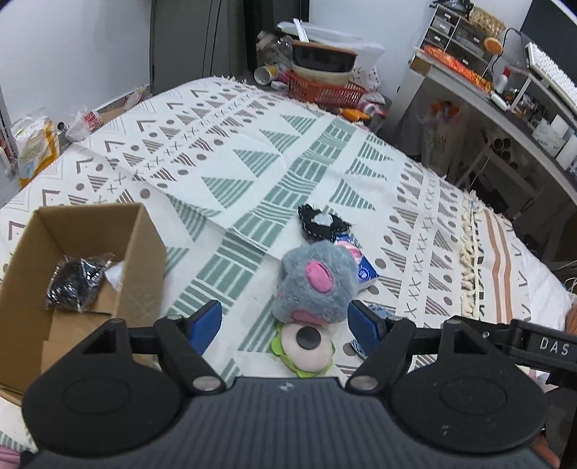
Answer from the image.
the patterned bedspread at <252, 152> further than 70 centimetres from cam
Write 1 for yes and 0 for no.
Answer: 0
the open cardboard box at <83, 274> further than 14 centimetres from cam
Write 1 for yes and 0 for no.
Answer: 1
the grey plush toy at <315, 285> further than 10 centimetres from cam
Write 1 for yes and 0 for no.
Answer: 1
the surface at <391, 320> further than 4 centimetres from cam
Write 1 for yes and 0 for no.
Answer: 1
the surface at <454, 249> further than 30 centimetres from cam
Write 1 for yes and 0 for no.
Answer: 1
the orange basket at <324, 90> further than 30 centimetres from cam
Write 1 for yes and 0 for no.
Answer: 1
